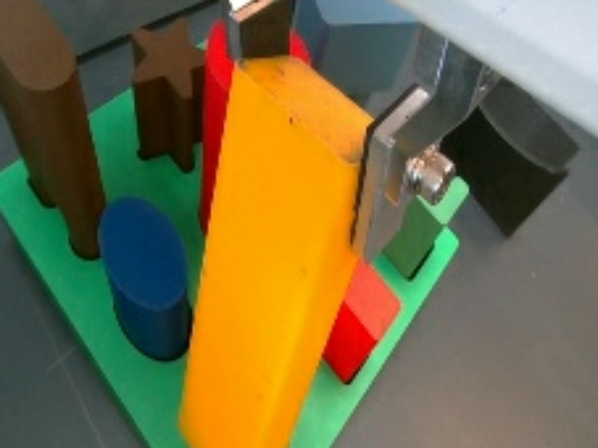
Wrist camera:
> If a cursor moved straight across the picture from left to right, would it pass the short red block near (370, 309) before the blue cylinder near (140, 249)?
no
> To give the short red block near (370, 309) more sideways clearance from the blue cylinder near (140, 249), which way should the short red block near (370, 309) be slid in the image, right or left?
right
